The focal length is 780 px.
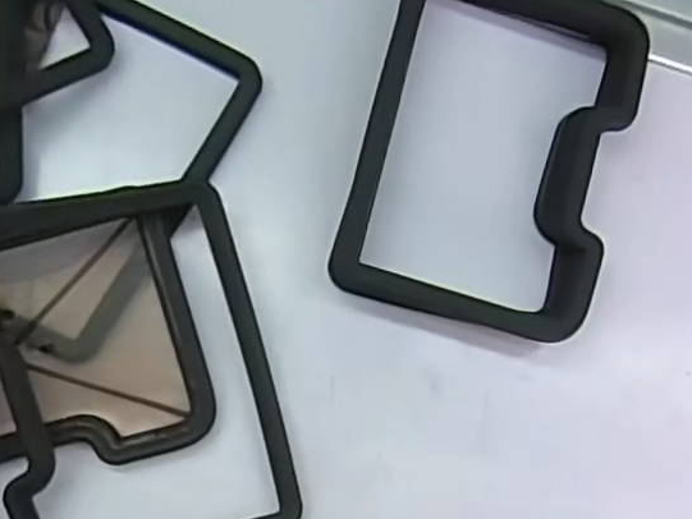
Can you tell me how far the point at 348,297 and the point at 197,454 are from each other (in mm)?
91

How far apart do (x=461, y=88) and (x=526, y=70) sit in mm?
32

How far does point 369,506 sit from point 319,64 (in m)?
0.191

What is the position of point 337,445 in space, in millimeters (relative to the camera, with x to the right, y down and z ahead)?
(-4, 80, 322)

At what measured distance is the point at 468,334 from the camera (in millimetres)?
339

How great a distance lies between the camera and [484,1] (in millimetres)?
362

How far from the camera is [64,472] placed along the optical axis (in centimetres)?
31.2

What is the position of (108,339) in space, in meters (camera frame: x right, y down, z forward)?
(-0.096, 0.035, 0.322)

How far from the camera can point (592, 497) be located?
0.330 meters

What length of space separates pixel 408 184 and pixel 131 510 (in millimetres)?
179

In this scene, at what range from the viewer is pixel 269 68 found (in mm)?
355

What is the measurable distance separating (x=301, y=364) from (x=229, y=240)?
0.058 meters

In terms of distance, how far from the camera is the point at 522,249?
0.349 m

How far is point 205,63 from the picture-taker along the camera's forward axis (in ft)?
1.153

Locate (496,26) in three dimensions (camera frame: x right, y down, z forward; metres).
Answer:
(0.068, -0.100, 0.371)

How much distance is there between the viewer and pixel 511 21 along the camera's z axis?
372 millimetres

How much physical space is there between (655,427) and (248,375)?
0.182m

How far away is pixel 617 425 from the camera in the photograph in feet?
1.104
